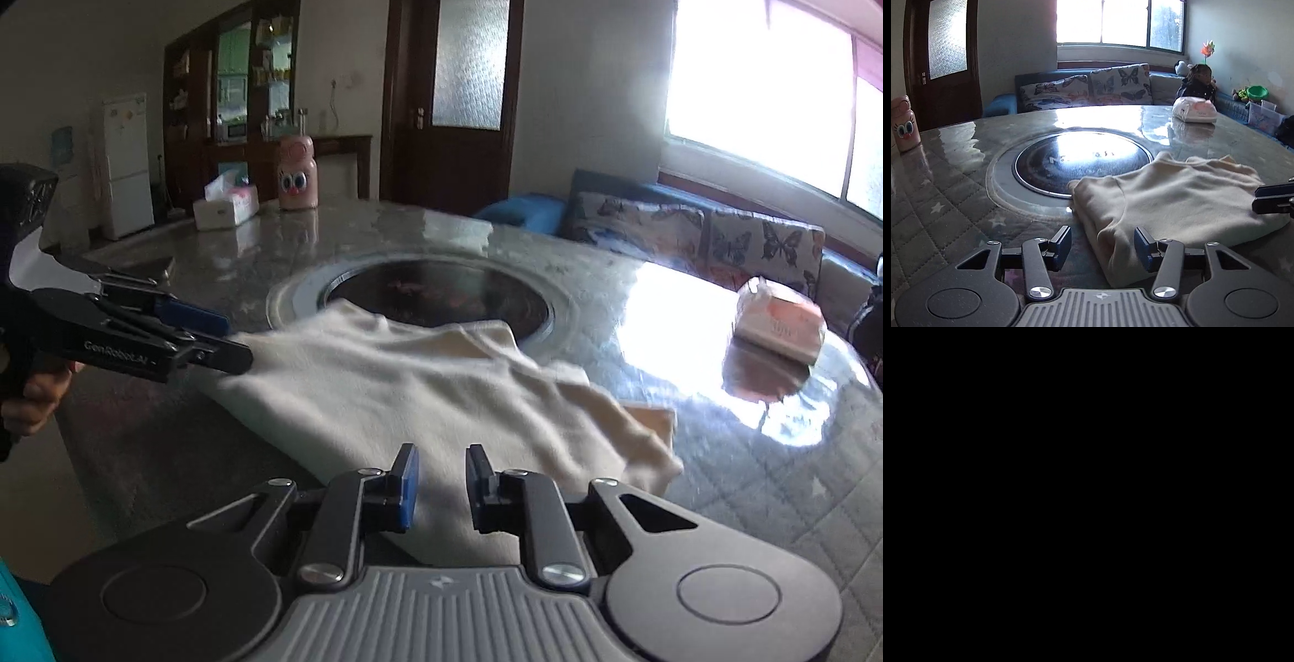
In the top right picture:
Operator: the depth at the sofa at (1090, 88)?
Robot: 187.0 cm
Operator: I'd like to know the distance between the cream garment at (1174, 195) and the white packet at (1194, 109).
Robot: 43.3 cm
Operator: Estimate the camera's range to the cream garment at (1174, 195).
Robot: 22.1 cm
Operator: At what distance from the camera does point (1062, 30) appear?
Robot: 235.7 cm
Operator: Would the table at (943, 195) be farther from the viewpoint than the dark round inset at (1082, 161)? Return a boolean.
Robot: False
Operator: Where along the depth axis is the white packet at (1194, 109), counting from the camera?
Robot: 55.1 cm
Operator: How far does the table at (943, 195) sit from the dark round inset at (1082, 161)?
Robot: 22.9 cm
Operator: How much more remote from the camera is point (983, 89) than point (1272, 224)?
Robot: 159.7 cm
